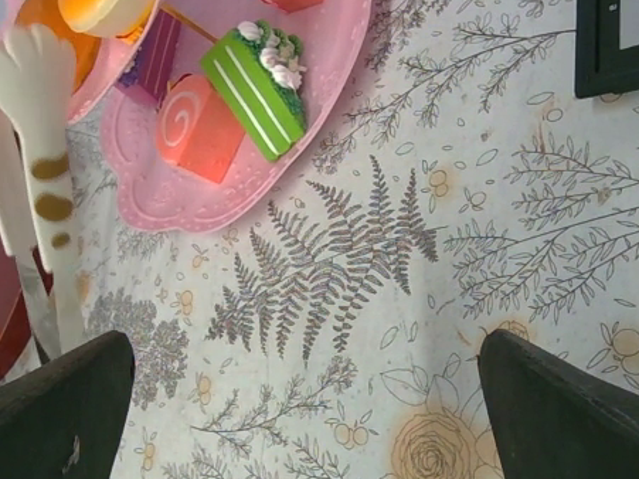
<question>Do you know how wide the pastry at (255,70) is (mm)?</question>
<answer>approx. 46 mm</answer>
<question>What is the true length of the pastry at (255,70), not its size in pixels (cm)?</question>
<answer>approx. 6.8 cm</answer>
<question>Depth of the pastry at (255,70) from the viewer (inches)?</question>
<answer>approx. 13.0 in</answer>
